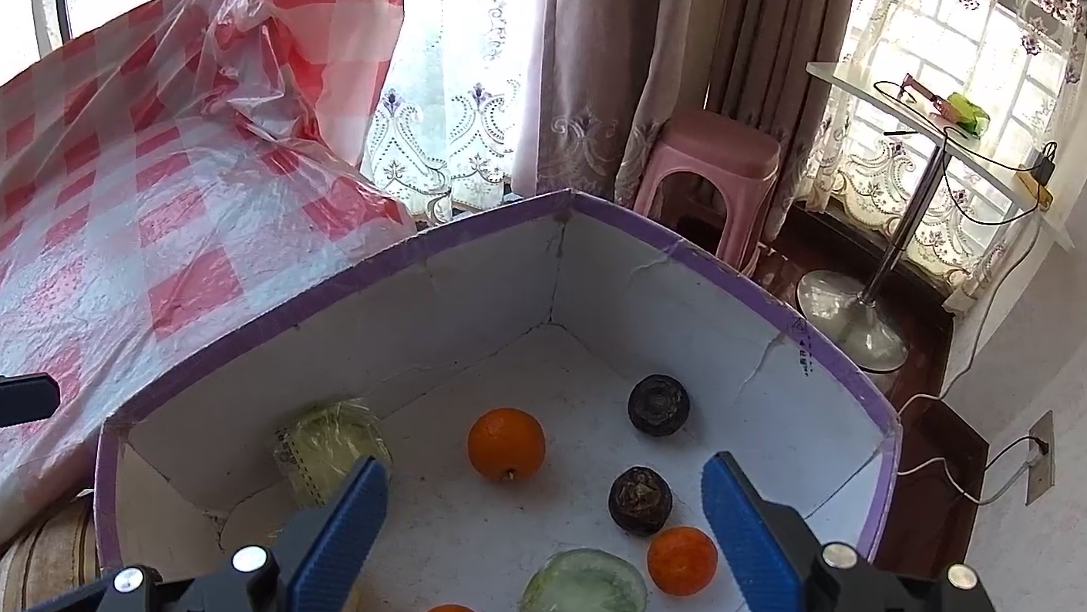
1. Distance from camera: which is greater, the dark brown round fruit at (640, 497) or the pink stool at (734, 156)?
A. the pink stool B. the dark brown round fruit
A
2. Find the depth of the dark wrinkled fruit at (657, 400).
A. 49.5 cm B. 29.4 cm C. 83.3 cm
B
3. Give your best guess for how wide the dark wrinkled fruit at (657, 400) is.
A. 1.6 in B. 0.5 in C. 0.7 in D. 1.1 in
A
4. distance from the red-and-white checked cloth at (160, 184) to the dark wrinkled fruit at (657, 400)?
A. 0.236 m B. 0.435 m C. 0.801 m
B
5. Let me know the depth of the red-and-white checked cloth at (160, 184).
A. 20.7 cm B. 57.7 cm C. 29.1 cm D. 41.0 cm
C
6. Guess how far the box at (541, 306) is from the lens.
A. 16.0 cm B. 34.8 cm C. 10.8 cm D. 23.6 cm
B
